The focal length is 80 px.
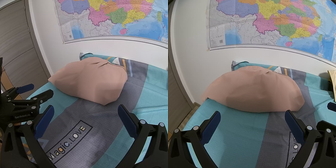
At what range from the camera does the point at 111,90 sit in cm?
20.5

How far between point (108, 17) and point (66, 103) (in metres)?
0.43

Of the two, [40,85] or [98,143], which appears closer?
[98,143]

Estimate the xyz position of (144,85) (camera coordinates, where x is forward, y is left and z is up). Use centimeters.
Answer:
(21.6, -20.8, -0.4)

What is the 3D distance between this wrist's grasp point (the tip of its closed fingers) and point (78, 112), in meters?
0.10

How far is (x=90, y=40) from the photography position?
1.428 ft

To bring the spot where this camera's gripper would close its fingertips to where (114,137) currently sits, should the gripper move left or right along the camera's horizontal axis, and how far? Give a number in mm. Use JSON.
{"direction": "right", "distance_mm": 56}

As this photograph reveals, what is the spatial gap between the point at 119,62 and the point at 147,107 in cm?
26.5

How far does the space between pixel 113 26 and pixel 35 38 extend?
1.22 metres

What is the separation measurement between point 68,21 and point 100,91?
0.56 meters

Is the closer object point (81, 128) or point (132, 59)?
point (81, 128)

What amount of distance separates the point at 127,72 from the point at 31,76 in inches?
51.98

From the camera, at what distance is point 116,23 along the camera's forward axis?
0.894 ft

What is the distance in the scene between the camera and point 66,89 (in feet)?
0.97

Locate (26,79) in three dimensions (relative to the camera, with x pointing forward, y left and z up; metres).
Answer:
(1.040, 0.942, 0.065)

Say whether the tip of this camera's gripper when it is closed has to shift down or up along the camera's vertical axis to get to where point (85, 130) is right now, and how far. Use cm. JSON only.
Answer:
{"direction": "down", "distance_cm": 7.2}

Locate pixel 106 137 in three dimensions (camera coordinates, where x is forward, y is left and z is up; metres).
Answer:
(0.135, -0.046, -0.114)

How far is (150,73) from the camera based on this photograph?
9.20 inches

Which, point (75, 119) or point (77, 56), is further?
point (77, 56)

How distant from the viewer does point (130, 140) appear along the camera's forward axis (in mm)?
111

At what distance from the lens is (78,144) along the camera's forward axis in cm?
13.4

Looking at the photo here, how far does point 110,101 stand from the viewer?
0.19 meters

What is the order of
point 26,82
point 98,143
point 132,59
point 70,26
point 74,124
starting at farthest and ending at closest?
1. point 26,82
2. point 70,26
3. point 132,59
4. point 74,124
5. point 98,143

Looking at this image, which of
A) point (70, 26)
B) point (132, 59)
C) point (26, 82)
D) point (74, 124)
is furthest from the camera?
point (26, 82)

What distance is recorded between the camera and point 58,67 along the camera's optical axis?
0.99m

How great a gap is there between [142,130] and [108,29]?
426 millimetres

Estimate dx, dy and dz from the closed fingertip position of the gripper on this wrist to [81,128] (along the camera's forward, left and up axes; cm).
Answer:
(4.1, 1.2, -7.0)
